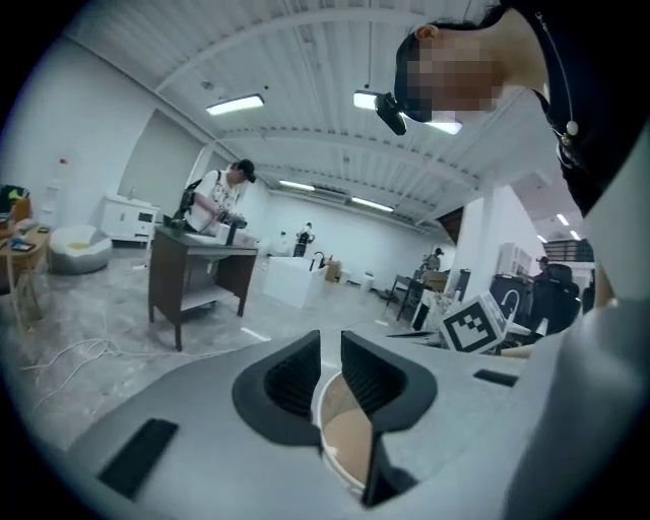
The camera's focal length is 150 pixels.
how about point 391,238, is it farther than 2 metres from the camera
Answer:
Yep.
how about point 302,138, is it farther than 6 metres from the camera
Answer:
Nope.
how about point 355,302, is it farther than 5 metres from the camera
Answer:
Nope.
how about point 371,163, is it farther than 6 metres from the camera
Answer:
Nope.
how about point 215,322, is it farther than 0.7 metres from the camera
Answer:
Yep.
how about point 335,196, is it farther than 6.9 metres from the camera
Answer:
Nope.
